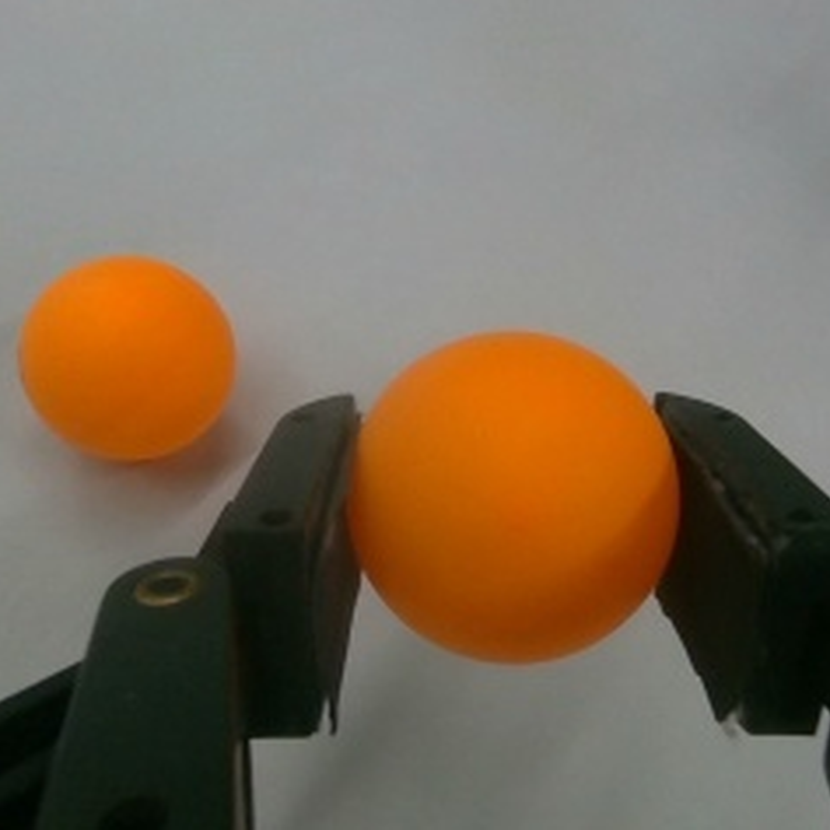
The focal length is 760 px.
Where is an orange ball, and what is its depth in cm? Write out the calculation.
Pixel: (516, 471)
Edges: (351, 497), (677, 497)
Size in the image = 677 - 351 = 326 px
Actual size ≈ 3.3 cm
Depth = focal length · actual size / size in the image = 760 · 3.3 / 326 = 7.7 cm
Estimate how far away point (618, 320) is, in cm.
21.8
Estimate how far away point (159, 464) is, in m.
0.163
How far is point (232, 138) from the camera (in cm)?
21.9
